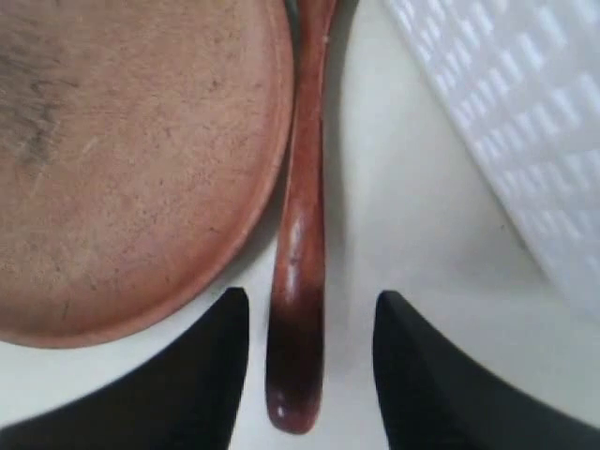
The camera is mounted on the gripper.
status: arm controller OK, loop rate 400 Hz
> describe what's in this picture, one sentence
Two dark gripper fingers sit on either side of the end of a glossy reddish-brown stick-like handle on a white surface, with a round brown dish-like object on the left and a white textured object on the right.
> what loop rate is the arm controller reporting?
The arm controller is reporting a loop rate of 400 Hz.
> How far does the camera sit from the point at column 451, row 216 in m? Use a full sentence.
The camera is separated from the point at column 451, row 216 by 0.136 metres.
> Estimate depth: the table near column 403, row 217. Give it in m. Use a full sentence.
The depth at the table near column 403, row 217 is 0.139 metres.
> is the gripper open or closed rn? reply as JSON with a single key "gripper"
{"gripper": "open"}
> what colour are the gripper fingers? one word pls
Black
